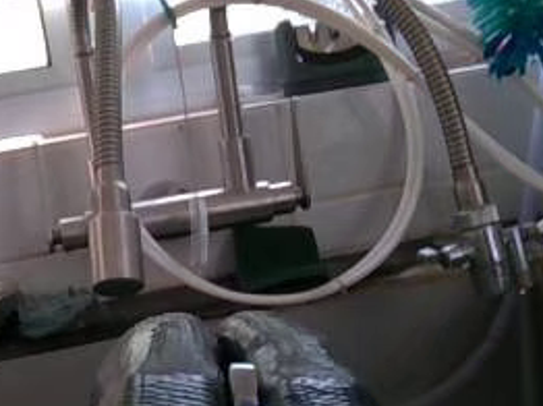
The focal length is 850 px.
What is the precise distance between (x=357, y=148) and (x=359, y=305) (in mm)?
131

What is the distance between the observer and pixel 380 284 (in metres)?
0.612

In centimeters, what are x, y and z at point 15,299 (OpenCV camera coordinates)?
(-18.4, 6.9, 57.3)

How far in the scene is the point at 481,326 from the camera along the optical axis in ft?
2.081

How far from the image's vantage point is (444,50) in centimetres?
55.9

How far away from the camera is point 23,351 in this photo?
21.52 inches

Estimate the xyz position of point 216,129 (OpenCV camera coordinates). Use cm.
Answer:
(-4.3, -5.3, 62.2)

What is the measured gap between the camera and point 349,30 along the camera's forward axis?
1.930 ft

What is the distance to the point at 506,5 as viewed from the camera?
51.6 centimetres

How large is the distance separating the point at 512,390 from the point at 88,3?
419mm

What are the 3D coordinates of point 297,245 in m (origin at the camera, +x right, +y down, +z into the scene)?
(0.017, 0.033, 0.633)

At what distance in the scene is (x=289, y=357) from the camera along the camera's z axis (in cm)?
8.1

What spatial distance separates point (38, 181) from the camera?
0.600 meters

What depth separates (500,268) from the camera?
49.9 centimetres

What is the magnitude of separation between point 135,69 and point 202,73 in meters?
0.049
